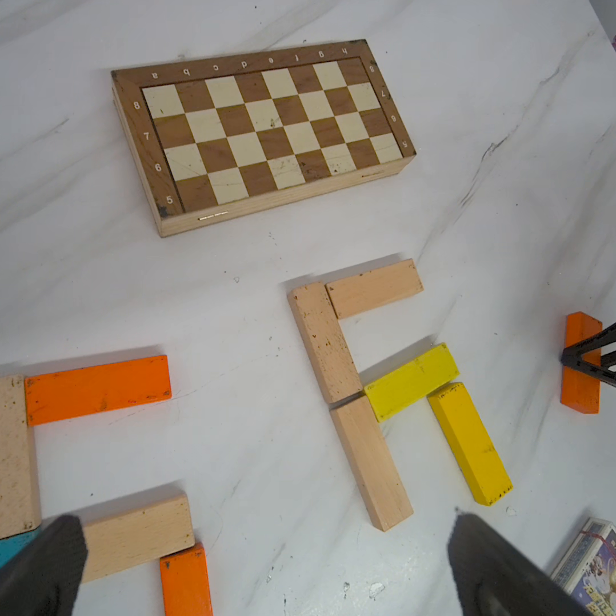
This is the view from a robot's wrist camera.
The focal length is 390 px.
| foreground pick, the orange block @ 66,395 vs the yellow block @ 451,402 | The orange block |
| width of the orange block @ 66,395 | 2.8 cm |
